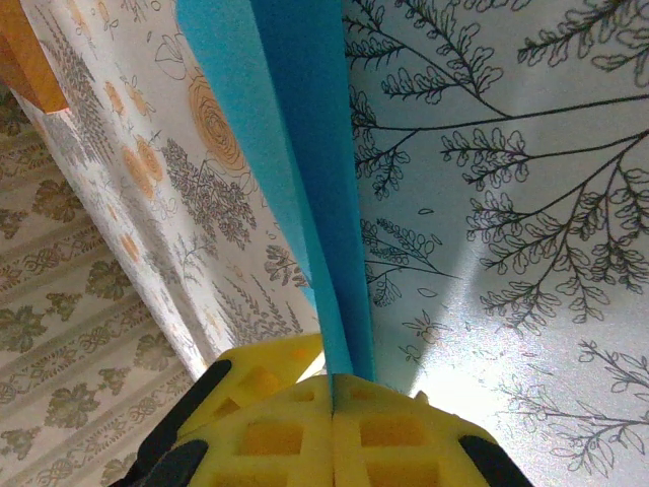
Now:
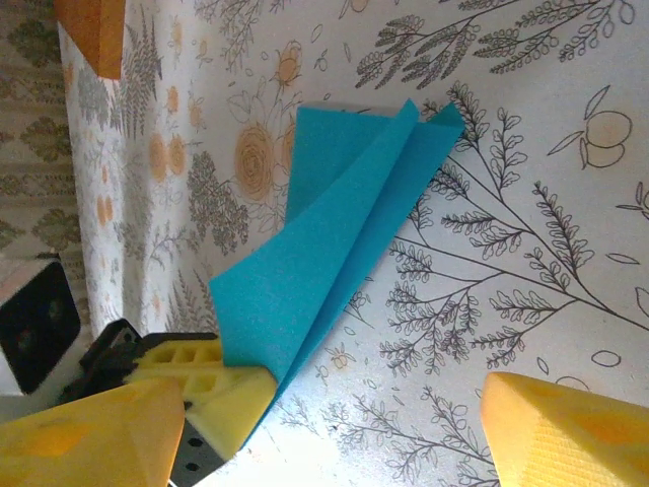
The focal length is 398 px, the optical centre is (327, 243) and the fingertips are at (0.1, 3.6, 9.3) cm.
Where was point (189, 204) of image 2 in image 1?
[185, 207]
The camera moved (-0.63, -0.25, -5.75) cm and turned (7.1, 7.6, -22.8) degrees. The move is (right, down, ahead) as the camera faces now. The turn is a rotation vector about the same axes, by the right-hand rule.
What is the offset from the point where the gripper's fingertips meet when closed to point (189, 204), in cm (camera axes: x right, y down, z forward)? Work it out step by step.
Same point in image 1: (185, 207)
Lens distortion: small
Corrected for the turn = (185, 207) rotated by (-7.1, -7.6, 22.8) degrees = (143, 189)
Shift in x = 143 - 189 = -46 px
Pixels from centre = 143 - 327 = -184 px
Depth = (focal length × move right - pixels from centre × move ahead) / shift = (398 × (-0.63) - (-184) × (-5.75)) / (-46) = (-250.74 - 1058) / (-46) = -1308.74 / (-46) = 28.5 cm
Right of the camera = (x - centre x) × depth / focal length = (189 - 327) × 28.5 / 398 = -9.9 cm
Down from the camera = (y - centre y) × depth / focal length = (204 - 243) × 28.5 / 398 = -2.8 cm
From the fingertips = (right, down, depth) - fingertips = (-9.9, -2.8, 28.5) - (0.1, 3.6, 9.3) = (-10.0, -6.4, 19.2) cm
Is that point where the fingertips would close? no
